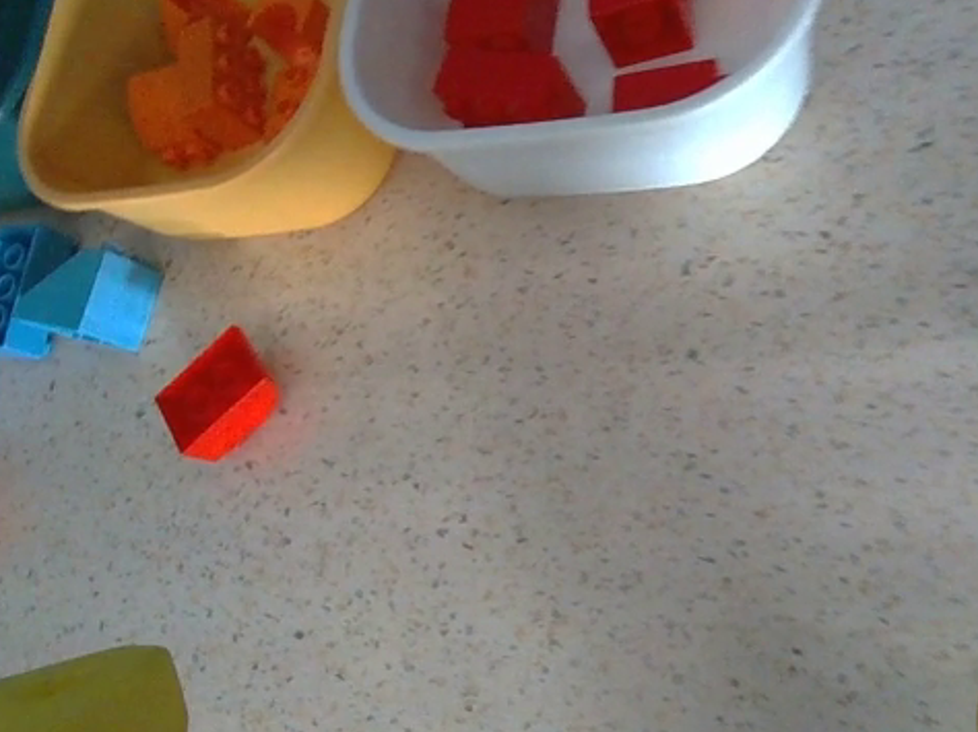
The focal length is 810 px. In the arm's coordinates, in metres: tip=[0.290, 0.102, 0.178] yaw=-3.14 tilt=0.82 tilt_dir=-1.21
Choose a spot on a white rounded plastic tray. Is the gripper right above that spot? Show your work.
White rounded plastic tray: pixel (754, 21)
Spot straight below the gripper: (775, 651)
Error right in the picture ≈ 0.011 m, ignoring height (the point only appears left of the landing spot because of the viewpoint)
Error up in the picture ≈ 0.220 m
Picture right, in the arm's axes = (cos(yaw), sin(yaw)) = (cos(-3.14), sin(-3.14)) = (-1.000, -0.002)
Picture up, in the arm's axes = (-sin(yaw), cos(yaw)) = (0.002, -1.000)
Move = error right × picture right + error up × picture up = 0.011 × (-1.000, -0.002) + 0.220 × (0.002, -1.000) = (-0.011, -0.220) m
New position = tip + move = (0.290, 0.102) + (-0.011, -0.220) = (0.279, -0.118) m
Length of the move = √((-0.011)² + (-0.220)²) = 0.220 m
Lined up (within 0.02 m)? 0.220 ≥ 0.02, so no
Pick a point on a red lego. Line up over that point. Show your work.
Red lego: pixel (221, 398)
Spot straight below the gripper: (775, 651)
Error right in the picture ≈ -0.204 m
Error up in the picture ≈ 0.095 m
Picture right, in the arm's axes = (cos(yaw), sin(yaw)) = (cos(-3.14), sin(-3.14)) = (-1.000, -0.002)
Picture up, in the arm's axes = (-sin(yaw), cos(yaw)) = (0.002, -1.000)
Move = error right × picture right + error up × picture up = -0.204 × (-1.000, -0.002) + 0.095 × (0.002, -1.000) = (0.204, -0.095) m
New position = tip + move = (0.290, 0.102) + (0.204, -0.095) = (0.494, 0.007) m
Length of the move = √(0.204² + (-0.095)²) = 0.225 m
Lined up already (within 0.02 m)? 0.225 ≥ 0.02, so no
